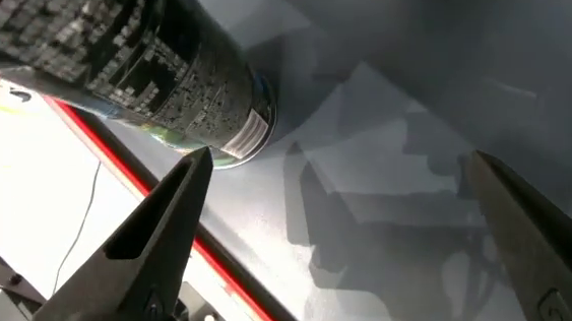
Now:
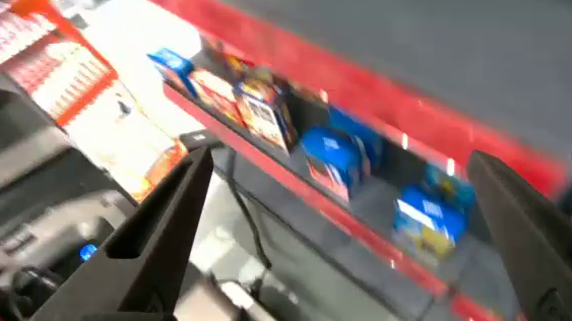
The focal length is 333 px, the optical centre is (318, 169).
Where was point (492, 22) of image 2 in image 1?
hidden
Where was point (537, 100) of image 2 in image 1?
out of view
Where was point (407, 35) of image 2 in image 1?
[415, 313]
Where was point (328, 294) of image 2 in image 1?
hidden
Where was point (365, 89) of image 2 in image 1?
out of view
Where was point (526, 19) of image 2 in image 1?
out of view
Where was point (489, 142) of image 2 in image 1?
out of view
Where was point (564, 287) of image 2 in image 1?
on the gripper
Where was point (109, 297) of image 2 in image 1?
on the gripper
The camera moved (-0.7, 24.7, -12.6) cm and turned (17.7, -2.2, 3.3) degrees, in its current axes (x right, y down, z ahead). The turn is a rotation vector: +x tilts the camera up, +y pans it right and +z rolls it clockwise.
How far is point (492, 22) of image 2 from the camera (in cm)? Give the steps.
In image 1: hidden, so can't triangulate
Estimated depth ~ 27.0 cm
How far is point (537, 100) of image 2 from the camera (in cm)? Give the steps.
In image 1: out of view, so can't triangulate
Estimated depth ~ 22.9 cm
